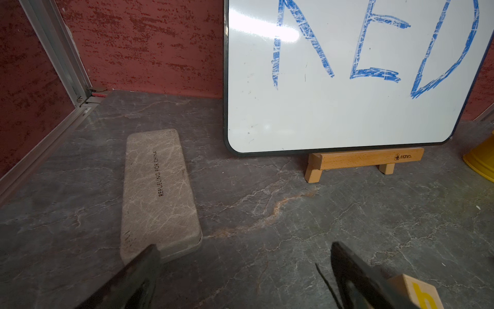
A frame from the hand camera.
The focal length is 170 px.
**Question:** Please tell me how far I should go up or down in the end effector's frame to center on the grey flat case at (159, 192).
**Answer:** 2.8 centimetres down

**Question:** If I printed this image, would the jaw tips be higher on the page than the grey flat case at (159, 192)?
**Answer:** no

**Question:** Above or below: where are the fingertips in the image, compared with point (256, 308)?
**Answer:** above

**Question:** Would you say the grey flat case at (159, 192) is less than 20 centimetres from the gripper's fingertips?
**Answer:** yes

